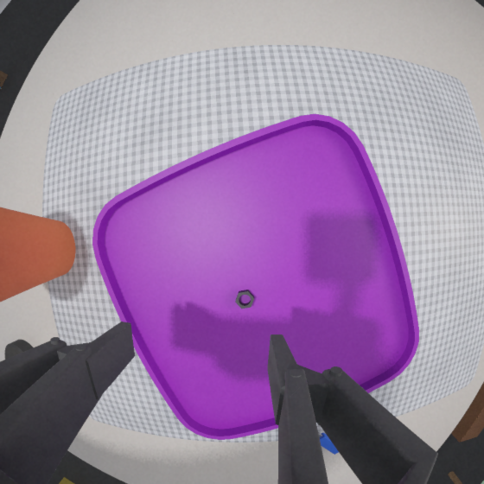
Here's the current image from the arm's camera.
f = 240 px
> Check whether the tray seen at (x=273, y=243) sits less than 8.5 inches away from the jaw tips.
Yes.
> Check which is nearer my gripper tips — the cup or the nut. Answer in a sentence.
That would be the nut.
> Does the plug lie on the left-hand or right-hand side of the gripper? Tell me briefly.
Right, as far as I can tell.
